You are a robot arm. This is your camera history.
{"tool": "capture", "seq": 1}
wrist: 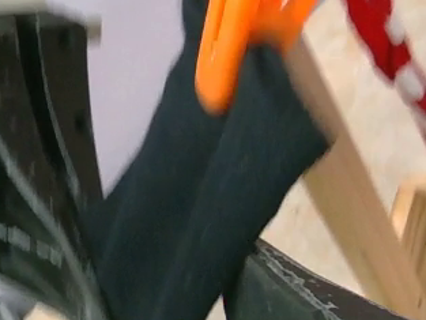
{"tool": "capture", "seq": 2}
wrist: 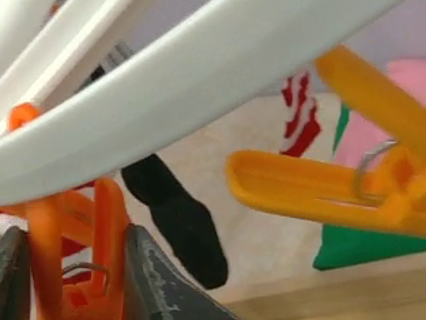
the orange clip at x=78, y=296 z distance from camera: 14.2 cm
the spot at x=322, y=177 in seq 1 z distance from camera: 36.9 cm
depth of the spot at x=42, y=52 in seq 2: 15.7 cm
